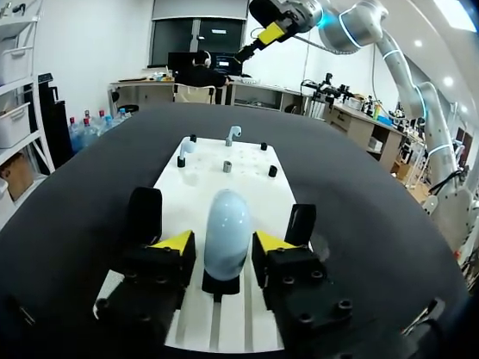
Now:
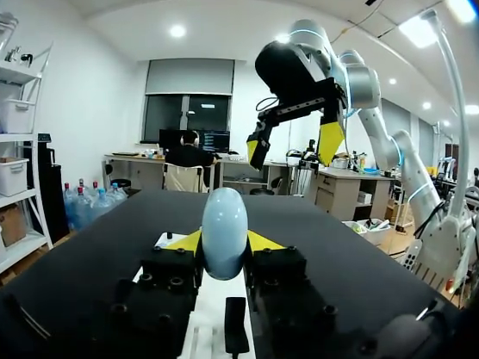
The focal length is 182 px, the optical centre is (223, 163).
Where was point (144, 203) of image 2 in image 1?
[158, 113]
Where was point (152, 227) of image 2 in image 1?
[169, 133]
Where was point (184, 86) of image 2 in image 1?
[195, 10]
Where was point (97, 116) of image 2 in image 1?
[101, 46]
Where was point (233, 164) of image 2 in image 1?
[245, 87]
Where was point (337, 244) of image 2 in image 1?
[368, 170]
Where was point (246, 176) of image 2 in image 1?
[258, 101]
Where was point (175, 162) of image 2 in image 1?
[185, 83]
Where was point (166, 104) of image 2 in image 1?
[175, 28]
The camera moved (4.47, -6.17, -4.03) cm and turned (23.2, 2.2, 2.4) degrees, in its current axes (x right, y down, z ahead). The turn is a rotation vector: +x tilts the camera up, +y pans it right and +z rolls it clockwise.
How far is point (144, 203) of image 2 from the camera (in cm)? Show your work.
Match in image 1: (158, 113)
Lens distortion: too large to triangulate
Depth ≈ 52.6 cm
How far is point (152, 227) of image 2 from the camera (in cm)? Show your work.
Match in image 1: (169, 133)
Lens distortion: too large to triangulate
Depth ≈ 37.8 cm
